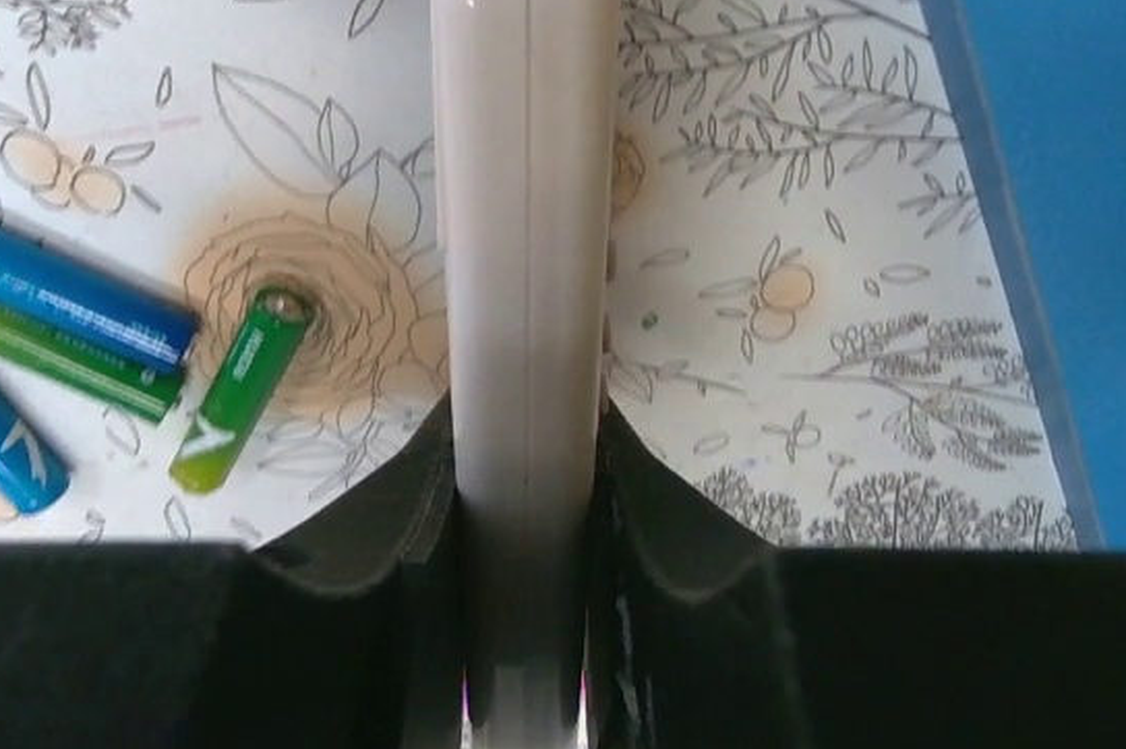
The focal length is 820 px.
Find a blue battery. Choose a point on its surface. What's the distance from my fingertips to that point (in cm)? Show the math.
Where the fingertips would meet: pixel (529, 403), depth ~ 14.9 cm
Blue battery: pixel (147, 330), depth ~ 13.4 cm
Ahead = object depth - fingertip depth = 13.4 - 14.9 = -1.5 cm
Right of the fingertips ~ -6.3 cm
Down from the fingertips ~ -1.4 cm
Straight-line distance = sqrt(ahead**2 + right**2 + down**2) = sqrt((-1.5)**2 + (-6.3)**2 + (-1.4)**2) = 6.6 cm
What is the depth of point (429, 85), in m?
0.126
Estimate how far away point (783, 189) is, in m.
0.139
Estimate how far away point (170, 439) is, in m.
0.156
